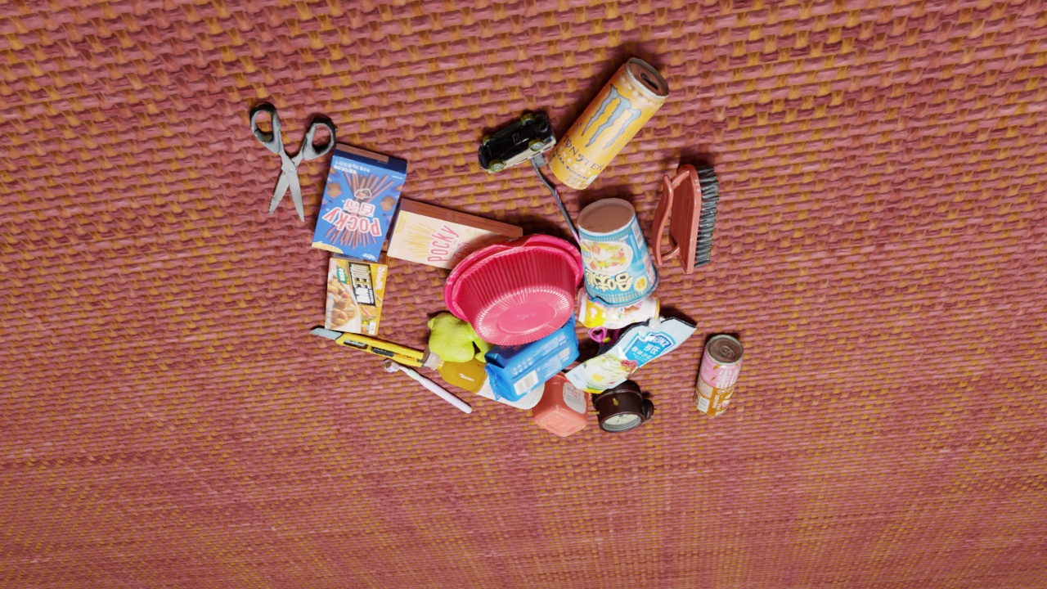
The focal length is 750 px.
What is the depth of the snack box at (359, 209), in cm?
90.6
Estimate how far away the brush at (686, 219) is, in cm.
90.0
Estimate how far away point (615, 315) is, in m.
0.993
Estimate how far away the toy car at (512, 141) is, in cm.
83.0
